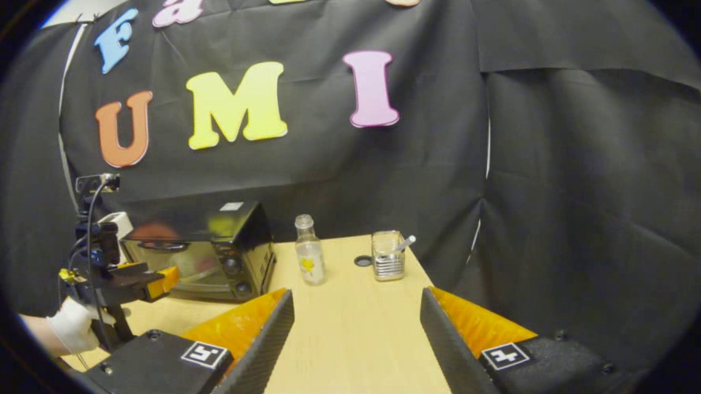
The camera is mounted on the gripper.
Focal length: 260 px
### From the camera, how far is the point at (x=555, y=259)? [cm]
56 centimeters.

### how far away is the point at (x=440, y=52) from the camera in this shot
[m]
Roughly 0.76 meters from the viewpoint.

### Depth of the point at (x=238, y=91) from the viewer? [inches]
Around 29 inches.

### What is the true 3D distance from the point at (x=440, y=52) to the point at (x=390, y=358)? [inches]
They're about 42 inches apart.

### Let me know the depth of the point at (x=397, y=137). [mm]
The depth is 844 millimeters.

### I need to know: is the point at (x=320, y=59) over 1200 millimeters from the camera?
No.

